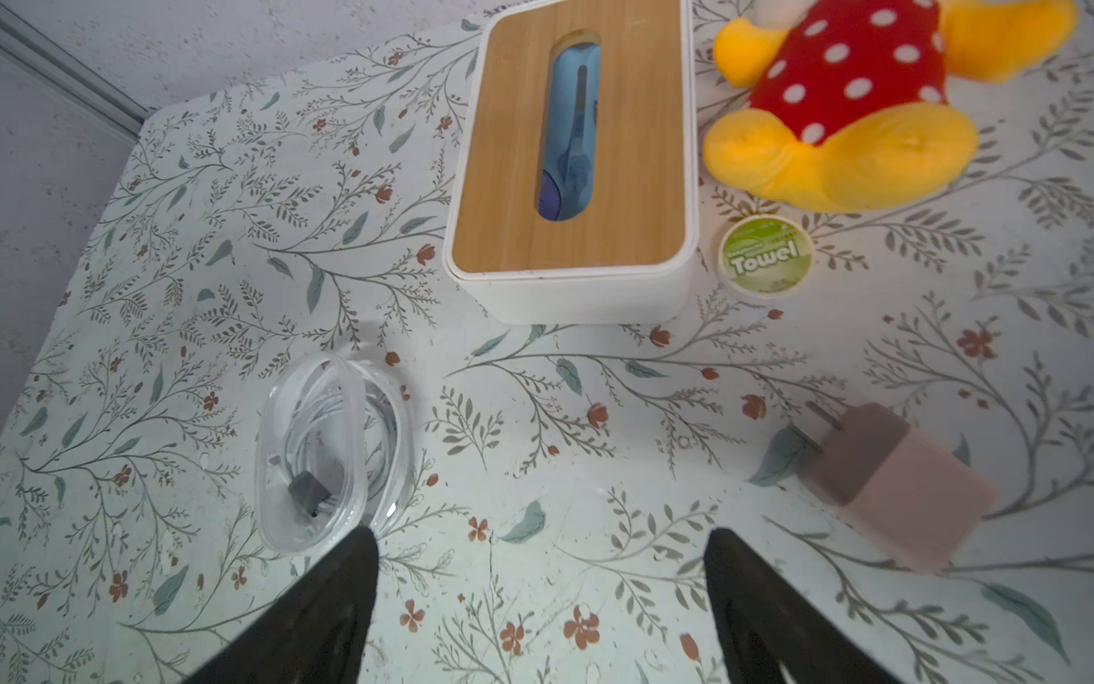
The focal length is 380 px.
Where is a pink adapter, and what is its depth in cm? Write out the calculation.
Position in the image: (899, 485)
Opposite edges: (848, 522), (919, 430)
Size in the image = sqrt((919 - 848)^2 + (522 - 430)^2) = 116 px
True size ≈ 4.4 cm
Distance = focal length * true size / size in the image = 380 * 4.4 / 116 = 14.4 cm
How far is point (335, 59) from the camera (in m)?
0.398
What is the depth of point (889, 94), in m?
0.155
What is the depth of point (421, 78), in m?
0.347
